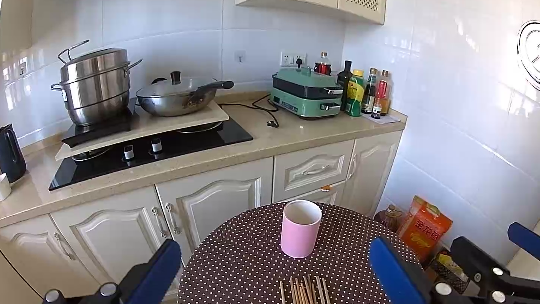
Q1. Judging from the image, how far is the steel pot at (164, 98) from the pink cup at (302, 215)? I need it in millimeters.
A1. Just about 562 mm.

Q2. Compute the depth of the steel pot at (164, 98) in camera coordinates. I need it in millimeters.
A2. Roughly 663 mm.

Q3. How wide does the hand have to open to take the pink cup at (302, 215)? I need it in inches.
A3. Close to 3.0 in.

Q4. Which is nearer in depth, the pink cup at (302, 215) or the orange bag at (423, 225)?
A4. the pink cup

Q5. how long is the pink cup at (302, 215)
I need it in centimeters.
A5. around 12.9 cm

